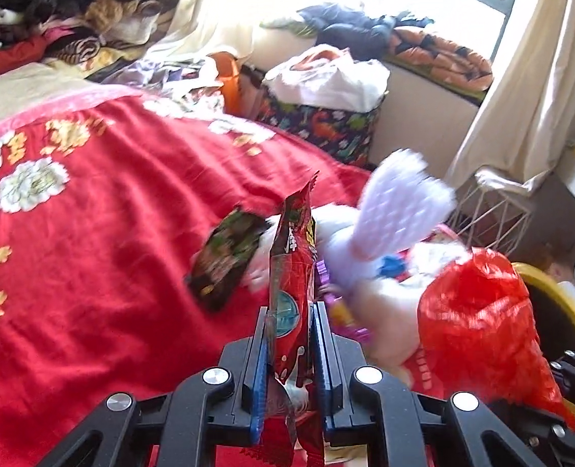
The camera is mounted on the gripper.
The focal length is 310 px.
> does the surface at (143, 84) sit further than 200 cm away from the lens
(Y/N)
N
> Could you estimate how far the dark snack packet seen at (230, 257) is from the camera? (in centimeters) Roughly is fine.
Looks like 21 cm.
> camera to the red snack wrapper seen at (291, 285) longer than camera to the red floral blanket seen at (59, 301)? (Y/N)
N
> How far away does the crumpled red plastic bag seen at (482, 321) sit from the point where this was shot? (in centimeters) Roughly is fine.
The crumpled red plastic bag seen at (482, 321) sits about 10 cm away.
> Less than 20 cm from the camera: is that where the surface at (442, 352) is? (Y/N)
Y
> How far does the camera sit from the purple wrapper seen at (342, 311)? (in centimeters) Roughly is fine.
It's roughly 21 cm from the lens.
